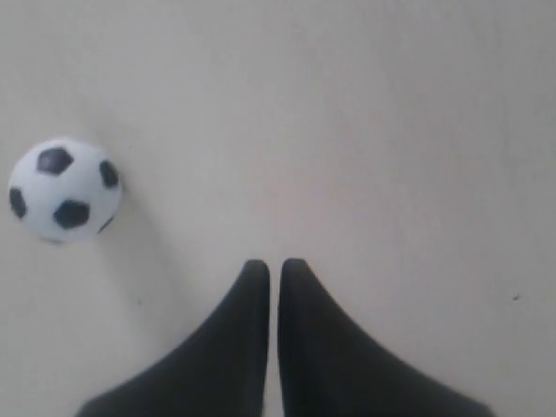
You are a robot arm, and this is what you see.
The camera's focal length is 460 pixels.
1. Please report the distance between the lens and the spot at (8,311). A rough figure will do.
21 centimetres, roughly.
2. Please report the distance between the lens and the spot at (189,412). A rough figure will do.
5 centimetres, roughly.
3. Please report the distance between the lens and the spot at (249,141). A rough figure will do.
15 centimetres, roughly.
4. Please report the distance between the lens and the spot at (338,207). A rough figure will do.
15 centimetres, roughly.
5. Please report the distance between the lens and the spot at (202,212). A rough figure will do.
17 centimetres, roughly.
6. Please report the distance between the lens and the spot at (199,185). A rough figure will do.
16 centimetres, roughly.
